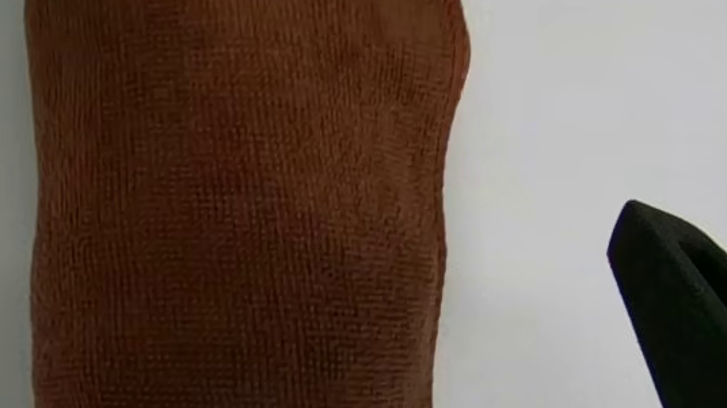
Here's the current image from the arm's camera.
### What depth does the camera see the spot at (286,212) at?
13.8 centimeters

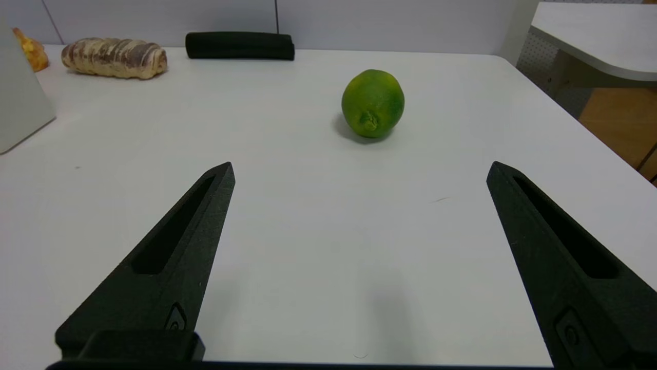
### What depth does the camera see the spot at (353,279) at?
22.0 centimeters

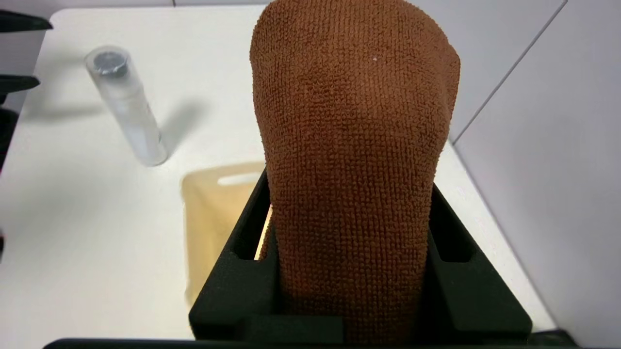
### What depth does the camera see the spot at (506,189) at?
41.8 centimeters

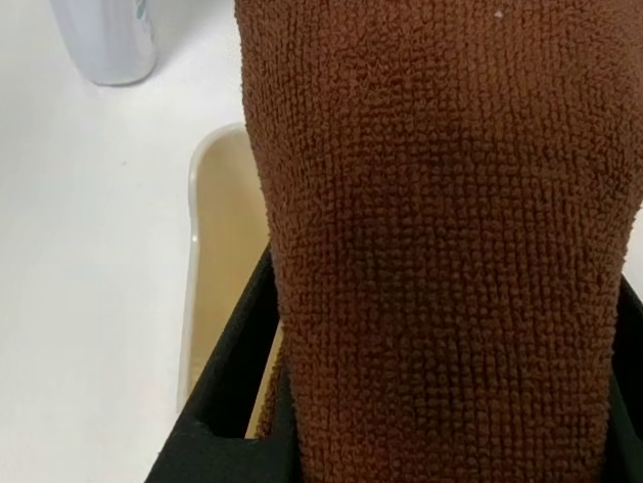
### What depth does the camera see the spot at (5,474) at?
24.4 centimeters

